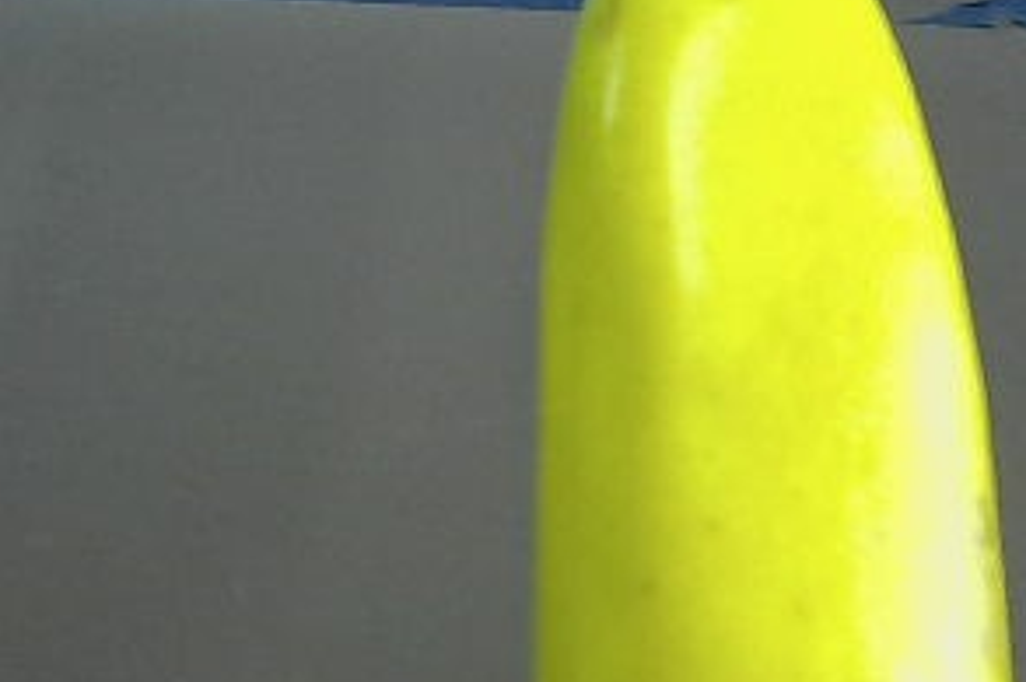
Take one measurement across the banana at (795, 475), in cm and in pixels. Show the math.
True span ≈ 3.5 cm
Edge pixels: (540, 482), (988, 470)
Span in the image = √((988 - 540)² + (482 - 470)²) = 448 px
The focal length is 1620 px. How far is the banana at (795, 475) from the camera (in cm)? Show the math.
Distance from the camera = focal length × true span / span in the image = 1620 × 3.5 / 448 = 12.7 cm
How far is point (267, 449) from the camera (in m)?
0.45
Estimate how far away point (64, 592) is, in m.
0.47
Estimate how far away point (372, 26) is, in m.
0.47
